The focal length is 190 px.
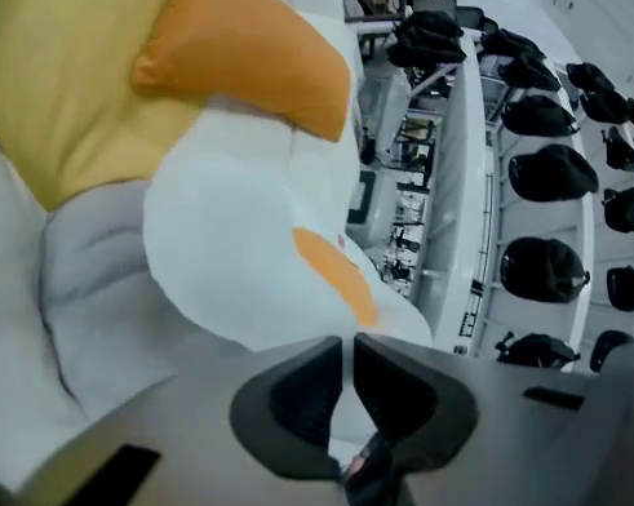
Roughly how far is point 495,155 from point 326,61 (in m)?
1.160

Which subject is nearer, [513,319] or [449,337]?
[449,337]

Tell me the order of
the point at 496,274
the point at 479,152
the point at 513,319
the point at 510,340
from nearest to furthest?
the point at 510,340 → the point at 479,152 → the point at 513,319 → the point at 496,274

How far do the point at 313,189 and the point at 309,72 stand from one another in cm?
20.0

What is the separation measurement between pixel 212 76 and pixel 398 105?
0.837m

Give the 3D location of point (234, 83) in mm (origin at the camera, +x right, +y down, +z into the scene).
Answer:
(-112, -210, 190)

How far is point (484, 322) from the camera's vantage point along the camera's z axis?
0.714 m

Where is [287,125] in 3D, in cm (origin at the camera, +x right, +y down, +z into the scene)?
(-5.9, -22.9, 31.4)

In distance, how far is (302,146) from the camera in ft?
1.125

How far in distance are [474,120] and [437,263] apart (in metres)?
0.496

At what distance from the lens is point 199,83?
0.557 feet

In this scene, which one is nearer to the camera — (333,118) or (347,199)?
(333,118)

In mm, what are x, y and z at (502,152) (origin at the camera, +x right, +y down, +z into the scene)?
(1006, -547, 700)

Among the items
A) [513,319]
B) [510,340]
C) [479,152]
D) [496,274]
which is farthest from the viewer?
[496,274]

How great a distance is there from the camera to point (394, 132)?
0.810 metres

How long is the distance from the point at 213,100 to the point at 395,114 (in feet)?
2.714

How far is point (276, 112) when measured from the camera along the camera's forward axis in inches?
11.13

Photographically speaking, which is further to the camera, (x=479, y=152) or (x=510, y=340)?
(x=479, y=152)

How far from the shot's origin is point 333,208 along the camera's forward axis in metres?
0.408

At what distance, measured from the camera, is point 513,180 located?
0.303 meters

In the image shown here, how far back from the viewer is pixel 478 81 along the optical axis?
1.095 feet

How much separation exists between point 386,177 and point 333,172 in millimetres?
342

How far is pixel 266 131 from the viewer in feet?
0.931
